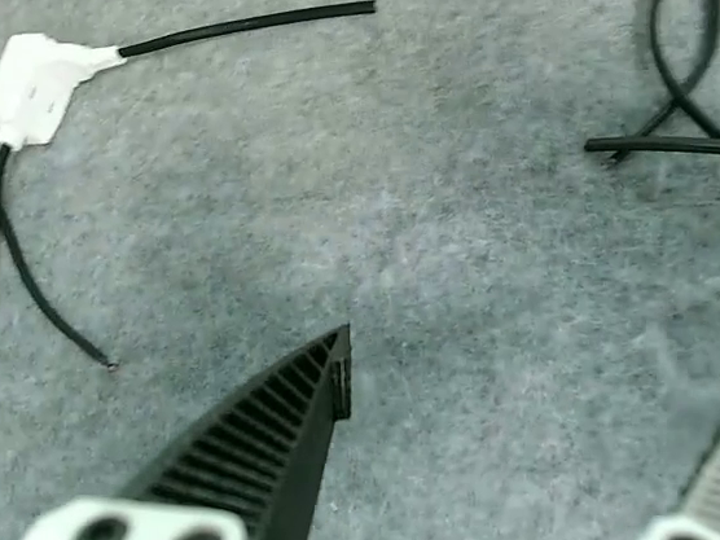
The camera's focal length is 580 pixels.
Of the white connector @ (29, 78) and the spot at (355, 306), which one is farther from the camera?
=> the white connector @ (29, 78)
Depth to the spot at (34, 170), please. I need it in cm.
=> 29.1 cm
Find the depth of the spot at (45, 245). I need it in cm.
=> 27.2 cm
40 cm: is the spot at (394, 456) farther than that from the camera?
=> no
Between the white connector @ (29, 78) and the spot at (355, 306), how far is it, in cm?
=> 19.6 cm
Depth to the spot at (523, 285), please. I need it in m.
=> 0.195 m
